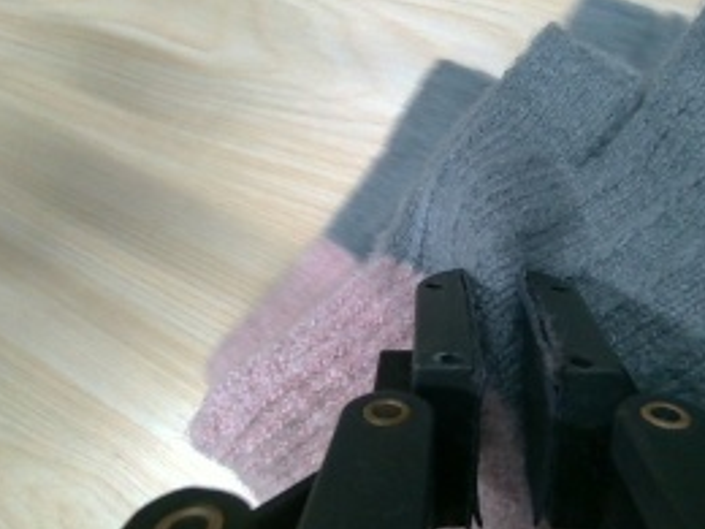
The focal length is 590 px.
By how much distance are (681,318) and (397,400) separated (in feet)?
0.201

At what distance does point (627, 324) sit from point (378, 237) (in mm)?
78

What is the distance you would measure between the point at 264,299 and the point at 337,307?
0.041 metres

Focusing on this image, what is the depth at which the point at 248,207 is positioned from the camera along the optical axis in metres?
0.201

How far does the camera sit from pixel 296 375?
0.489ft

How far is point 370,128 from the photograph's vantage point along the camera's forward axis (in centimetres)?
18.9

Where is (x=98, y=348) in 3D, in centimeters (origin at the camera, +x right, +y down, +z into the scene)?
(-8.4, 2.9, 21.1)

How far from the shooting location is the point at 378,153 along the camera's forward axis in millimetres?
186

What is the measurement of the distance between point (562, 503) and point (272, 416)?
97 millimetres

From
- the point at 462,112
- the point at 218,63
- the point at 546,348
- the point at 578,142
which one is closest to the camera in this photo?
the point at 546,348

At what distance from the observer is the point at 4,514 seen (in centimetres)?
21.0

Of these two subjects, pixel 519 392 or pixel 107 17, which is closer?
pixel 519 392

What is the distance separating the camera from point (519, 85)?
147 millimetres

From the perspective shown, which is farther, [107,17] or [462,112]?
[107,17]

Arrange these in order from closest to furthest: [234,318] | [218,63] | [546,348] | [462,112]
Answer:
[546,348] < [462,112] < [234,318] < [218,63]

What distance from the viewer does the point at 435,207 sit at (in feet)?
0.470

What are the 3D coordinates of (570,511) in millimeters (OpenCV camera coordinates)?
(28, 32, 73)

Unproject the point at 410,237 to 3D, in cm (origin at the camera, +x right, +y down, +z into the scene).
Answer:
(1.5, -0.7, 14.6)

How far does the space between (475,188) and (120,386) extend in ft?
0.448

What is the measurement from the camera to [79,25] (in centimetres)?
25.7

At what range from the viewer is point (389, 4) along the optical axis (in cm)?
19.8

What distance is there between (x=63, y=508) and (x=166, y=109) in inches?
5.48

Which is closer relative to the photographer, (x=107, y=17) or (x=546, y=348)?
(x=546, y=348)
